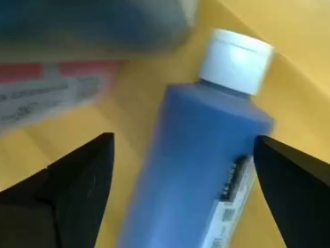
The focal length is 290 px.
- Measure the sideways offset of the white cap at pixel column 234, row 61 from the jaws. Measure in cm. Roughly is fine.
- Right by 2 cm
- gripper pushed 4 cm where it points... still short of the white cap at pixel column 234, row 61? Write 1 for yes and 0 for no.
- 0
